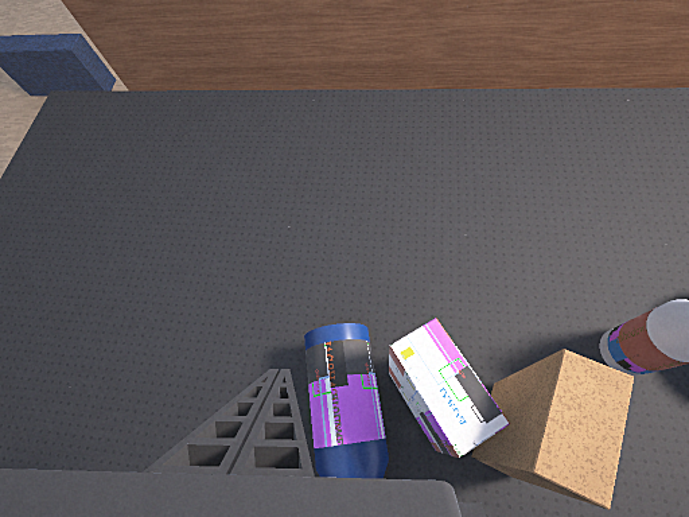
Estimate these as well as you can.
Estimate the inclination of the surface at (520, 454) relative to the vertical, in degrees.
0
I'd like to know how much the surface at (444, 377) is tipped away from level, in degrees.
0
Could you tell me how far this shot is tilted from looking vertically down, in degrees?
25
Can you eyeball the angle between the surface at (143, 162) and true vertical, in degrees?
90
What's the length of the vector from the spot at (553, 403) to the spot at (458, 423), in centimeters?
5.9
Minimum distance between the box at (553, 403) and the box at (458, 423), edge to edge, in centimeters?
0.8
